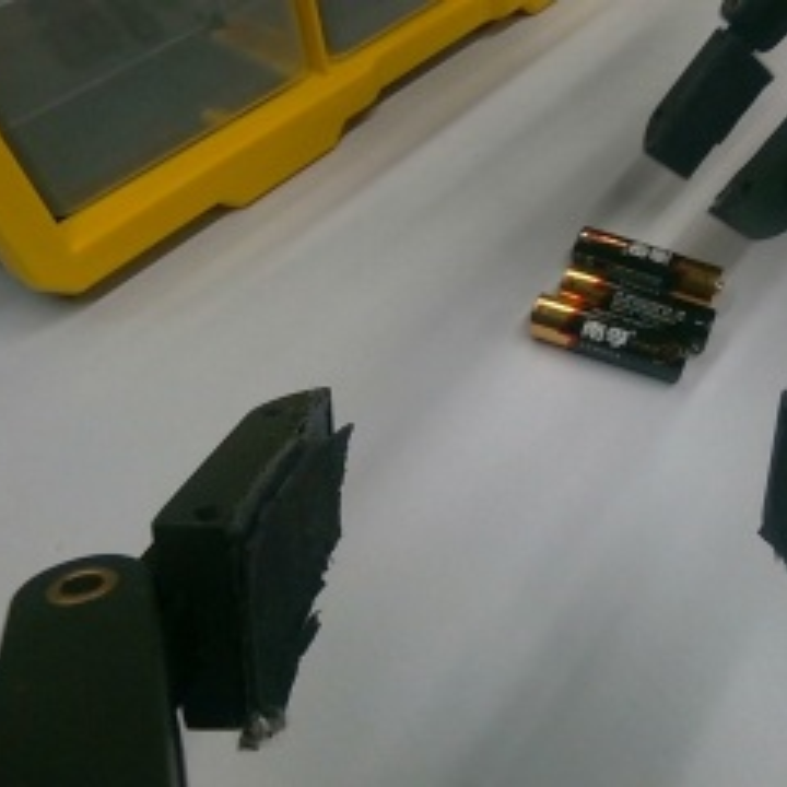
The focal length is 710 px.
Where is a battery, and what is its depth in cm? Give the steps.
Pixel: (601, 336)
Opposite edges: (531, 313), (684, 363)
Apparent size = sqrt((684 - 531)^2 + (363 - 313)^2) = 161 px
Real size ≈ 4.9 cm
Depth = focal length * real size / apparent size = 710 * 4.9 / 161 = 21.6 cm
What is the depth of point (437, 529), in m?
0.194
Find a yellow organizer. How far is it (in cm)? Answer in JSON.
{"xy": [83, 119], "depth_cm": 21.9}
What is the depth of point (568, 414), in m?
0.216
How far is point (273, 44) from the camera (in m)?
0.261
